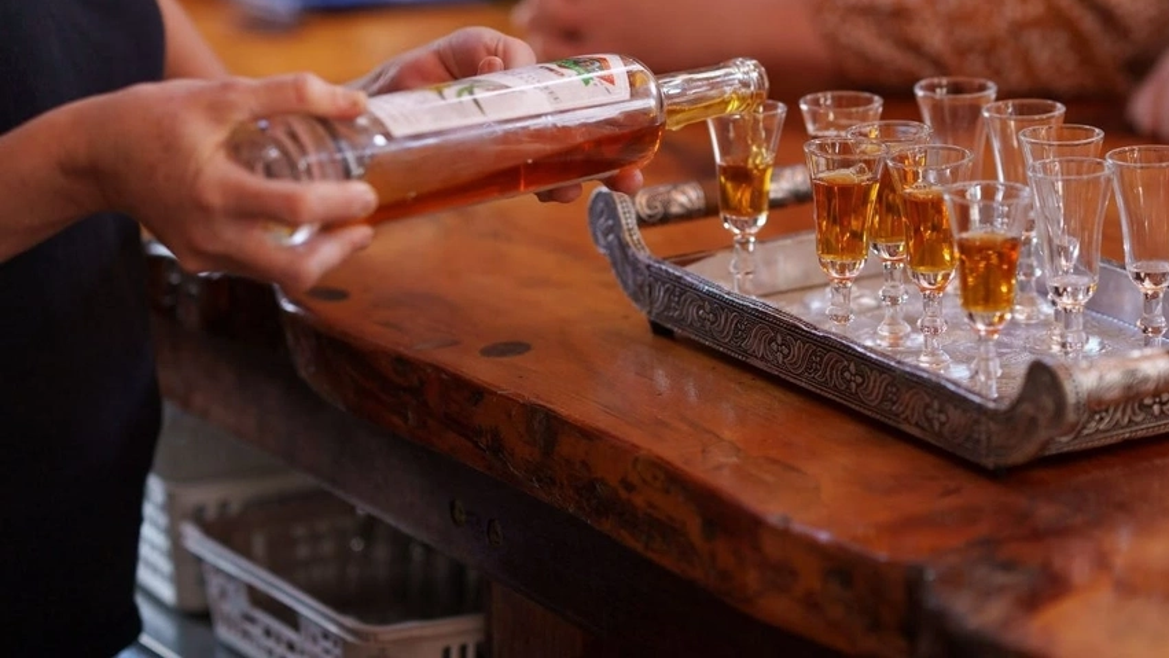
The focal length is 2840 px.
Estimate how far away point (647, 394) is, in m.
1.363
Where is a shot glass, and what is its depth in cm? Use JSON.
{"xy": [746, 175], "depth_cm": 144.9}
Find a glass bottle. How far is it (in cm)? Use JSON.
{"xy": [500, 131], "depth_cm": 128.6}
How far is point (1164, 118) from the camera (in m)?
1.824
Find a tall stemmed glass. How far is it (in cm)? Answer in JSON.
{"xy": [1015, 172], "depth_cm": 148.6}
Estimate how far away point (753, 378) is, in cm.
138.2
